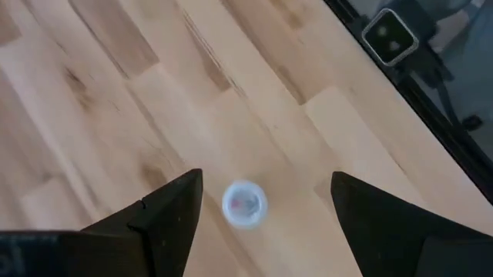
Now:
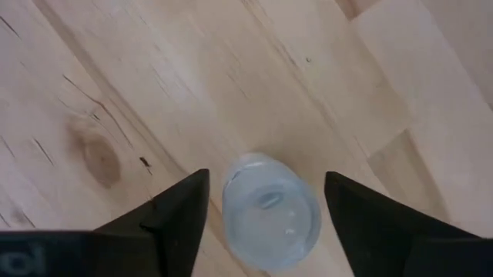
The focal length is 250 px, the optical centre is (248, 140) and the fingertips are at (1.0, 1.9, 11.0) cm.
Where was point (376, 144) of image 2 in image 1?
[319, 176]
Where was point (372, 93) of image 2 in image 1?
[314, 146]
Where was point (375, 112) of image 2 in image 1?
[317, 157]
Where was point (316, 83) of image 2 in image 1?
[280, 140]
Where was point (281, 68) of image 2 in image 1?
[259, 131]
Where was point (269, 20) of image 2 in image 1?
[253, 105]
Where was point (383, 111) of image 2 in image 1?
[321, 156]
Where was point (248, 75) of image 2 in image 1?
[241, 135]
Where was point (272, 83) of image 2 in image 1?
[254, 139]
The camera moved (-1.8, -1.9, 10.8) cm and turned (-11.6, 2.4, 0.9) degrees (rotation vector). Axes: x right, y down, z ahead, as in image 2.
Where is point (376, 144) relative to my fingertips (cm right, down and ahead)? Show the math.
Match in image 1: (319, 176)
Lens distortion: small
With the camera's turn undone = (319, 176) rotated by (11.6, -2.4, -0.9) degrees = (307, 124)
Shift in x = 307 - 376 = -69 px
Pixels from centre = 307 - 248 = 59 px
Depth = (focal length · move right - pixels from centre · move ahead) / shift = (250 · (-1.8) - 59 · 10.8) / (-69) = (-450 - 637.2) / (-69) = -1087.2 / (-69) = 15.8 cm
Right of the camera = (x - centre x) · depth / focal length = (376 - 248) · 15.8 / 250 = 8.1 cm
Down from the camera = (y - centre y) · depth / focal length = (144 - 140) · 15.8 / 250 = 0.3 cm
Offset = (right, down, depth) - fingertips = (8.1, 0.3, 15.8) - (1.0, 1.9, 11.0) = (7.1, -1.6, 4.8) cm
Would closing now pinch that exact spot? no
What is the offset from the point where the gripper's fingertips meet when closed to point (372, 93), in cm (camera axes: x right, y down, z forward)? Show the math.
Match in image 1: (314, 146)
Lens distortion: small
With the camera's turn undone = (314, 146) rotated by (11.6, -2.4, -0.9) degrees = (304, 94)
Shift in x = 304 - 372 = -68 px
Pixels from centre = 304 - 248 = 56 px
Depth = (focal length · move right - pixels from centre · move ahead) / shift = (250 · (-1.8) - 56 · 10.8) / (-68) = (-450 - 604.8) / (-68) = -1054.8 / (-68) = 15.5 cm
Right of the camera = (x - centre x) · depth / focal length = (372 - 248) · 15.5 / 250 = 7.7 cm
Down from the camera = (y - centre y) · depth / focal length = (93 - 140) · 15.5 / 250 = -2.9 cm
Offset = (right, down, depth) - fingertips = (7.7, -2.9, 15.5) - (1.0, 1.9, 11.0) = (6.7, -4.8, 4.5) cm
Would closing now pinch that exact spot? no
